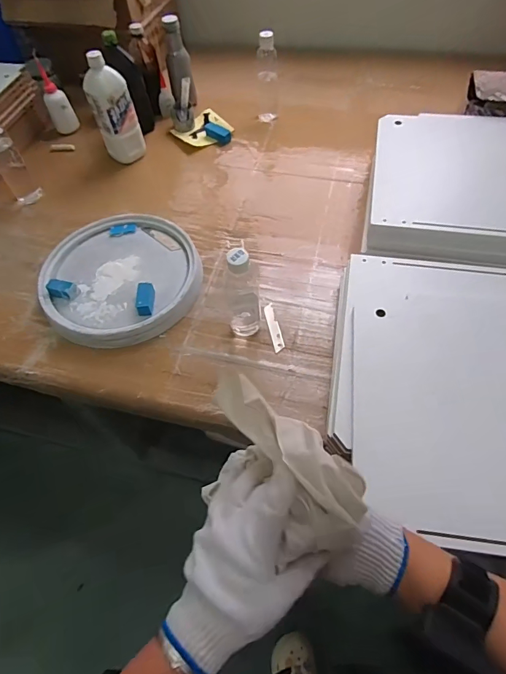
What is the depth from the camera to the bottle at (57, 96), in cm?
102.1
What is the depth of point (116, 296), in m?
0.740
